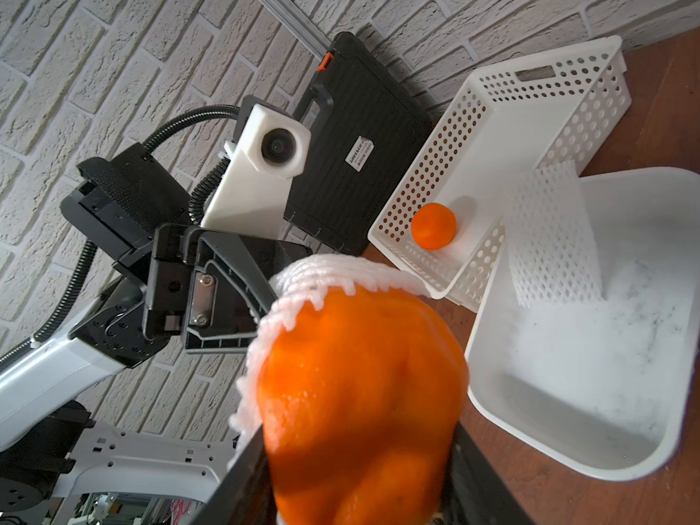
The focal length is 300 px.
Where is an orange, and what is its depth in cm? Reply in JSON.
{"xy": [360, 392], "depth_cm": 7.3}
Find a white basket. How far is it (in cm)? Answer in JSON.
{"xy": [505, 104], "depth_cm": 52.8}
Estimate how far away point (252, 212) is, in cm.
19.0
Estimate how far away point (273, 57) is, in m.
0.683
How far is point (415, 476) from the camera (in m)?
0.075
